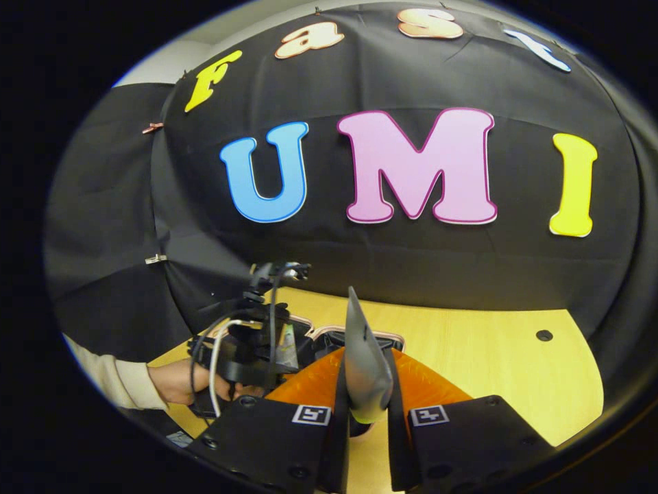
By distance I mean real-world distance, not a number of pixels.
Input: What distance is there between pixel 245,185 and pixel 240,243?
Output: 0.280 m
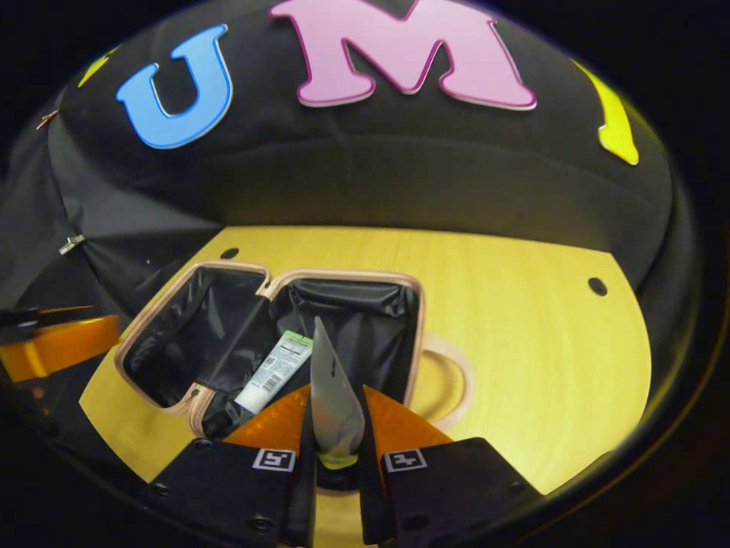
Input: What distance is there between pixel 396,337 and pixel 441,210?
Output: 0.303 m
